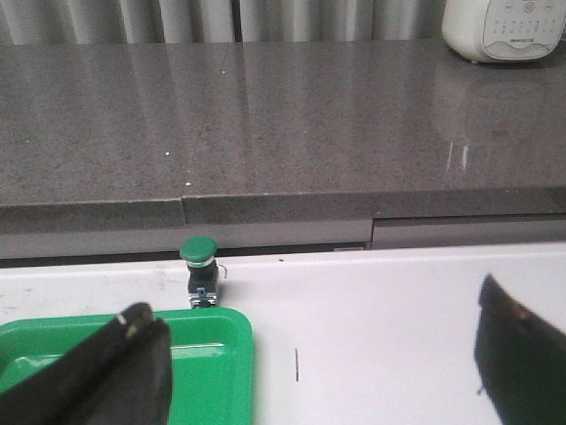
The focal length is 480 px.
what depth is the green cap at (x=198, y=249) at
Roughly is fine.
about 0.51 m
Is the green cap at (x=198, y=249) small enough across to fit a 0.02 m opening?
no
